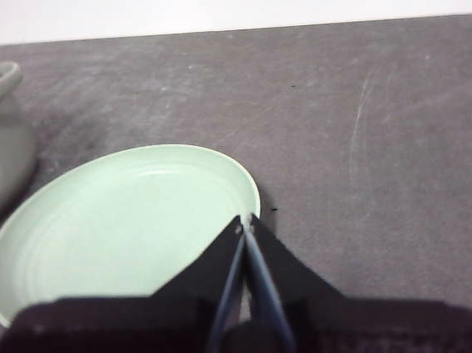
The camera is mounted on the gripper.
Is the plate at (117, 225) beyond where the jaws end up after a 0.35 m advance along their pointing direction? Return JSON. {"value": false}
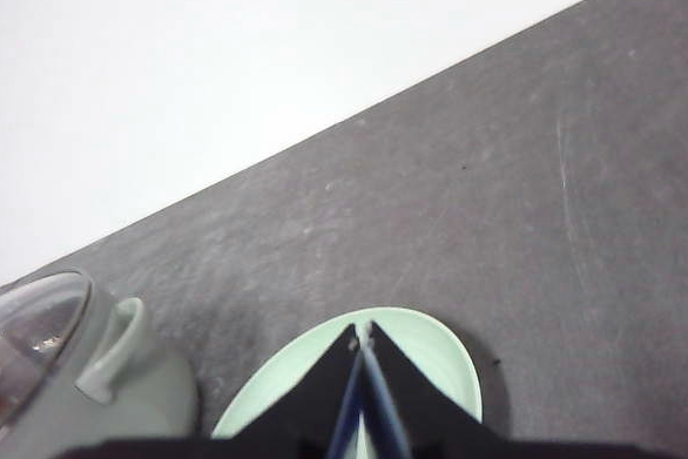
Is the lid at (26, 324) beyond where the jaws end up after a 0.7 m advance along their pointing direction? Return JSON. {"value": false}
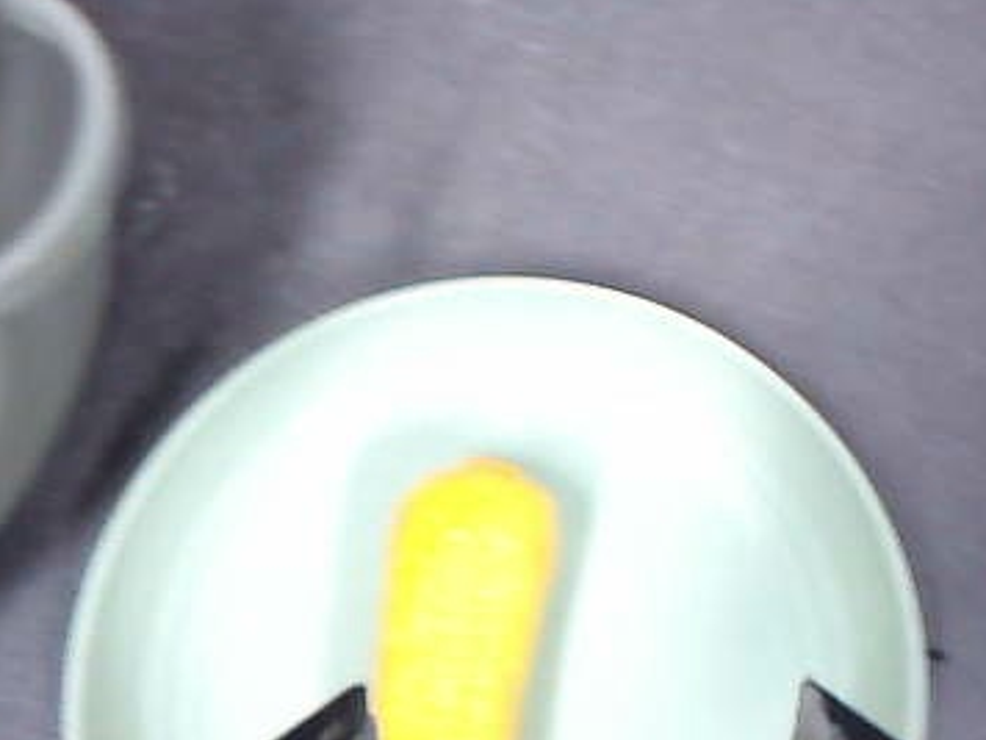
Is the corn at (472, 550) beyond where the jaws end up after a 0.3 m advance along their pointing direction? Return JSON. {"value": false}
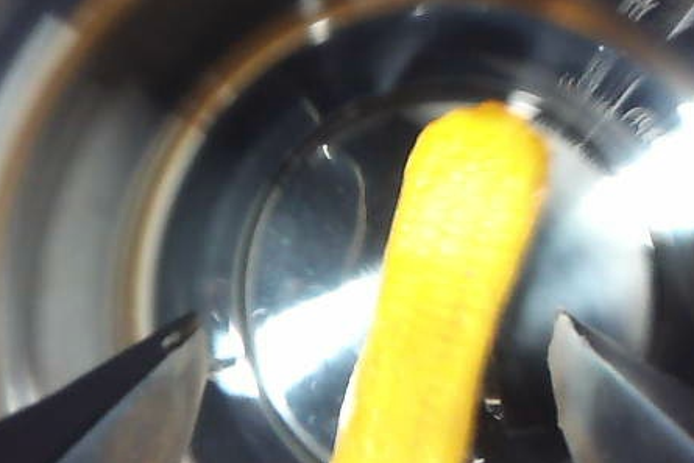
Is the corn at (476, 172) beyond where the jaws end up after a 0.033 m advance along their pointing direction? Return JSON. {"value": true}
